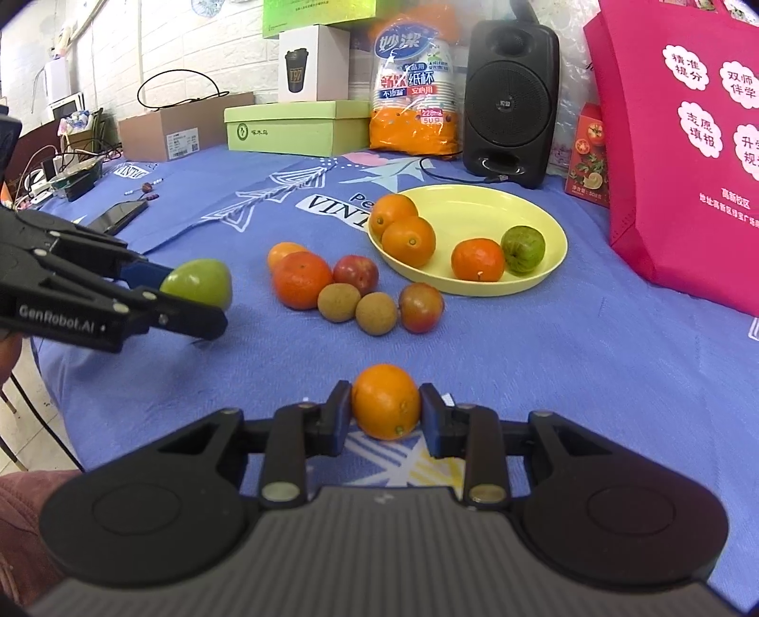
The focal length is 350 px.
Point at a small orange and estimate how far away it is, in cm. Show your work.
Position in the image: (386, 400)
Edges: (383, 364), (389, 440)
Size in the image = sqrt((389 - 383)^2 + (440 - 364)^2) = 76 px
Physical size ≈ 2.9 cm
Depth = focal length * physical size / size in the image = 350 * 2.9 / 76 = 13.4 cm
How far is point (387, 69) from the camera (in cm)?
47.3
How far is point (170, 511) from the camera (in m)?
0.044
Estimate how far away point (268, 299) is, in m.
0.247
